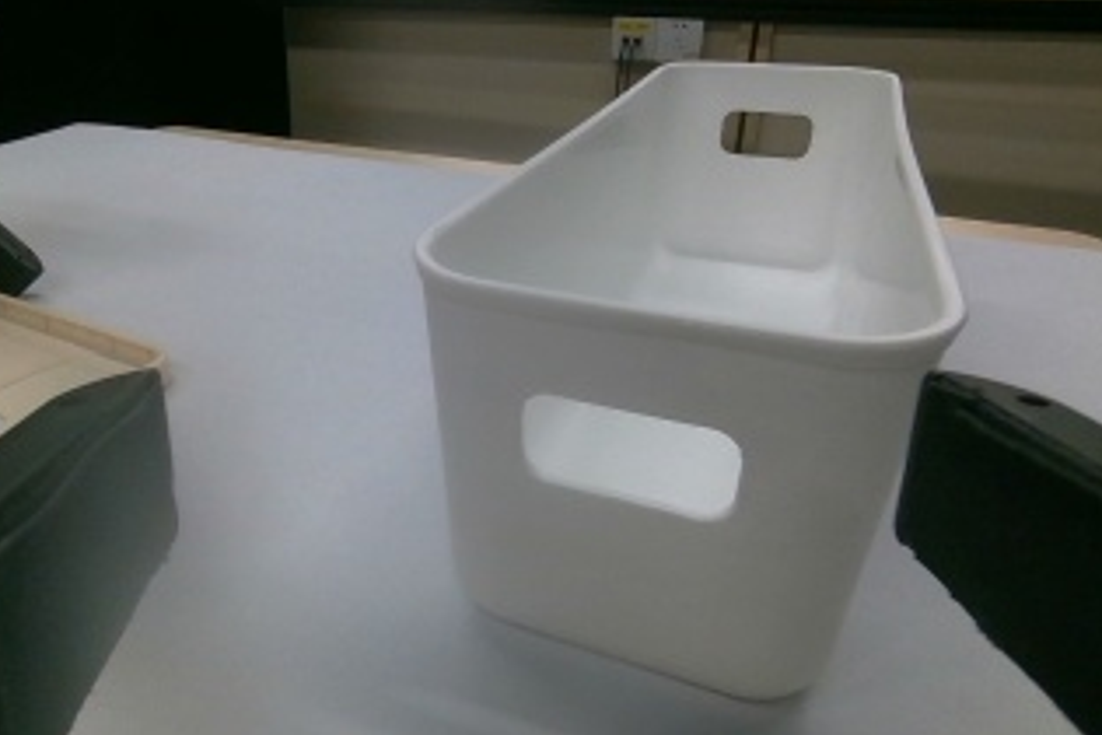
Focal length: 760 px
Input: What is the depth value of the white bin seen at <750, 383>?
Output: 12.3 cm
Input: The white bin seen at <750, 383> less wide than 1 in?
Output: No
